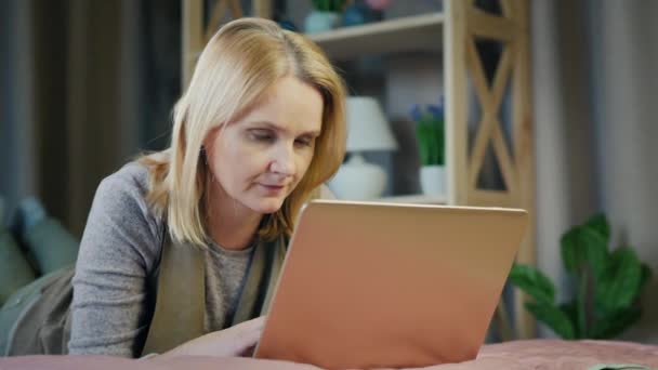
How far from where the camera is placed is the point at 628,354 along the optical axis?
44.5 inches

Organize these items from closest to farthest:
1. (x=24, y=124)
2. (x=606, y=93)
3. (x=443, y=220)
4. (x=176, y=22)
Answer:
(x=443, y=220) < (x=606, y=93) < (x=24, y=124) < (x=176, y=22)

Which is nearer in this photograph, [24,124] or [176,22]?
[24,124]

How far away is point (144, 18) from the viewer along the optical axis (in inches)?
120

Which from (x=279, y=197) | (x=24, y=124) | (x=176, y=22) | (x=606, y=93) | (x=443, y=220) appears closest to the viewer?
(x=443, y=220)

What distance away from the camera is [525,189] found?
2.32m

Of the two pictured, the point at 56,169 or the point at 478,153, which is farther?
the point at 56,169

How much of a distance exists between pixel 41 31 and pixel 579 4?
5.58 ft

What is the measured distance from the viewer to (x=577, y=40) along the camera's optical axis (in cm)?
233

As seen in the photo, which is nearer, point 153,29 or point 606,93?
point 606,93

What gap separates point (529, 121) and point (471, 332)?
137 centimetres

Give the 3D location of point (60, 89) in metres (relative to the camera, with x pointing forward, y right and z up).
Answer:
(2.88, -0.90, 0.32)

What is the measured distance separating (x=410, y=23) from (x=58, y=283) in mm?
1213

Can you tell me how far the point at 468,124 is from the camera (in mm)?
2455

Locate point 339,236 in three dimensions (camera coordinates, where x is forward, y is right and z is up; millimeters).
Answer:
(894, 11, -54)

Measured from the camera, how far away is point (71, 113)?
2.85 m

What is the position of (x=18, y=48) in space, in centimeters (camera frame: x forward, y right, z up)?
(268, -97, 43)

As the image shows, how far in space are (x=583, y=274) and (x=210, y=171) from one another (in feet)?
3.90

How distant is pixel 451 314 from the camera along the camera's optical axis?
1033 mm

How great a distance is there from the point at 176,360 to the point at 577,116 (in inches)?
67.2

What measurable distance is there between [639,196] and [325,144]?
112 centimetres

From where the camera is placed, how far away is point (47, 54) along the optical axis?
112 inches

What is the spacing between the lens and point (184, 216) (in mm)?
1264
